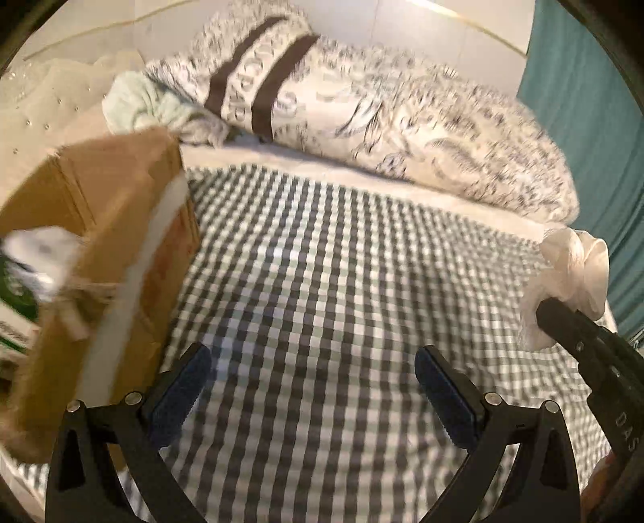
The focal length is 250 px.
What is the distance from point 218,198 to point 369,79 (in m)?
0.327

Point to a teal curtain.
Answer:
(576, 100)

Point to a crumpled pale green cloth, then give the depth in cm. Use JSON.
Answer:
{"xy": [137, 100], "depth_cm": 33.5}

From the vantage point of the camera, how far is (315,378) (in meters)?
0.196

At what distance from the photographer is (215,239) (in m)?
0.287

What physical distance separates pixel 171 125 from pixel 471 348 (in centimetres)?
64.6

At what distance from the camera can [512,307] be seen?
263mm

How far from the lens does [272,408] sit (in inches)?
6.97

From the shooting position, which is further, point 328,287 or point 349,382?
point 328,287

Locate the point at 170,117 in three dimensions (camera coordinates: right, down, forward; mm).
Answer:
(-301, -335, 381)

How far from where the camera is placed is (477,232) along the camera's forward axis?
353 mm

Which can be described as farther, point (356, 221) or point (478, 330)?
point (356, 221)

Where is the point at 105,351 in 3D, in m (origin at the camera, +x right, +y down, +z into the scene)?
(-0.109, 0.039, 0.092)

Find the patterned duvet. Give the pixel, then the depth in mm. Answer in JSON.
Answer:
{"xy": [403, 128], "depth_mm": 343}

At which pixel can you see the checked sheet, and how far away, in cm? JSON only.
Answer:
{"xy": [322, 261], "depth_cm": 27.9}

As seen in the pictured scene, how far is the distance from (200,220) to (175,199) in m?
0.120

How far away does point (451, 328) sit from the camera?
9.38 inches

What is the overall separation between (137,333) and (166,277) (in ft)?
0.218

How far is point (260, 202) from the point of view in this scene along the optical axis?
1.108 ft

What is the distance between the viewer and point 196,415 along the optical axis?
0.164 metres

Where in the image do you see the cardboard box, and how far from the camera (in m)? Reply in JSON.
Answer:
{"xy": [121, 225], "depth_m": 0.108}
